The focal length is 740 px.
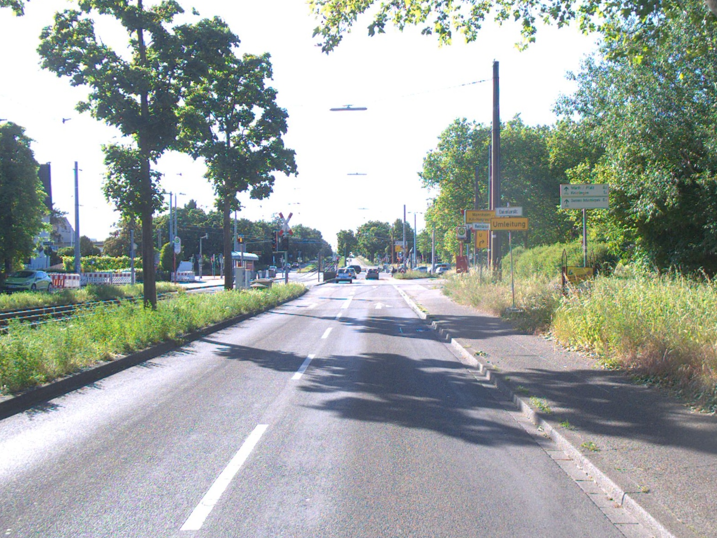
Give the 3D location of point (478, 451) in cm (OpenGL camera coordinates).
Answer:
(103, -149, -633)

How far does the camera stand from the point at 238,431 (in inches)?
279

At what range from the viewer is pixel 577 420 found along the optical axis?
23.3 feet

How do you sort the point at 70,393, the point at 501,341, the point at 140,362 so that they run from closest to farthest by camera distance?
the point at 70,393 → the point at 140,362 → the point at 501,341

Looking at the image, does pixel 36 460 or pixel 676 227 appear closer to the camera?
pixel 36 460

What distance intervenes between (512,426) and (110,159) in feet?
43.1

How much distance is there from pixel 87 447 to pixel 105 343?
20.5ft

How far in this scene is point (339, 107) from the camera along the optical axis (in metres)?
33.4

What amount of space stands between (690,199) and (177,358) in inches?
685

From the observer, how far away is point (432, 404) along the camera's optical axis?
28.1 ft

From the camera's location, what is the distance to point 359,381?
33.6 ft

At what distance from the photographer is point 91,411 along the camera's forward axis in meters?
8.30

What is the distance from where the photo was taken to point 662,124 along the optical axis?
21090mm

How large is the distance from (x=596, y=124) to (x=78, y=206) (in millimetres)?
51634

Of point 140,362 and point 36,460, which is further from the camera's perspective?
point 140,362

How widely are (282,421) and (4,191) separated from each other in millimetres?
48393

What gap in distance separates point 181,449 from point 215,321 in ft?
41.2

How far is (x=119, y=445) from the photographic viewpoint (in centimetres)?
666

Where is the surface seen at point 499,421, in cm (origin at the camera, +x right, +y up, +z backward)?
(144, -149, -753)

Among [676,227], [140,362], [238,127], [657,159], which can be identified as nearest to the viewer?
[140,362]

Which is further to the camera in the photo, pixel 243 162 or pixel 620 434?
pixel 243 162

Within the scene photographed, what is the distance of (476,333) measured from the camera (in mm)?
16492

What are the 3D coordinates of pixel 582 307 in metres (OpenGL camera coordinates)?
(3.89, -0.63, -12.76)
